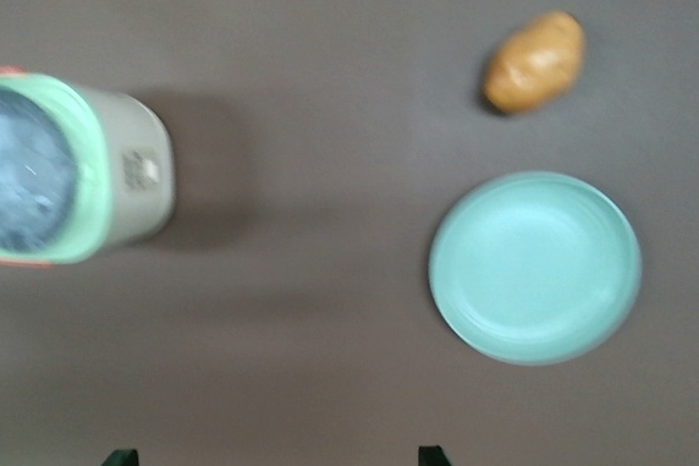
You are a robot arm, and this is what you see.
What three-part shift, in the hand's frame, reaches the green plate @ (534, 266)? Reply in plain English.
23.8 centimetres right, 2.4 centimetres up and 34.1 centimetres forward from the fingertips.
